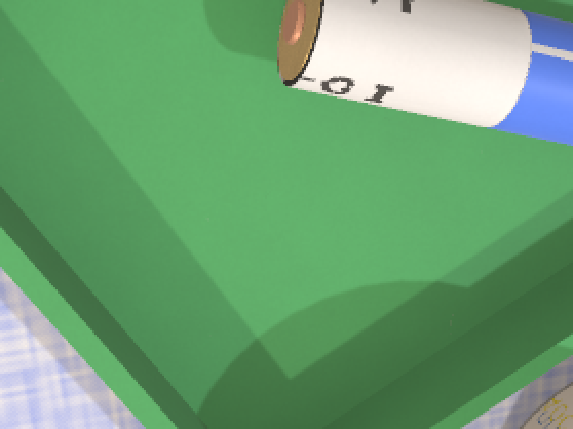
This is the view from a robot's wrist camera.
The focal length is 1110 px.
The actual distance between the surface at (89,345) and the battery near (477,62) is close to 81 mm.
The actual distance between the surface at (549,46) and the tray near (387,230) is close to 49 mm.
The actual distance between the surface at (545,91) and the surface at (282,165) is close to 49 mm.
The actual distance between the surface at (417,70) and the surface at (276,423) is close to 84 mm.
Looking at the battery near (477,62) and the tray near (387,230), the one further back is the tray.
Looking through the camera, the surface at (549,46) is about 188 mm away.
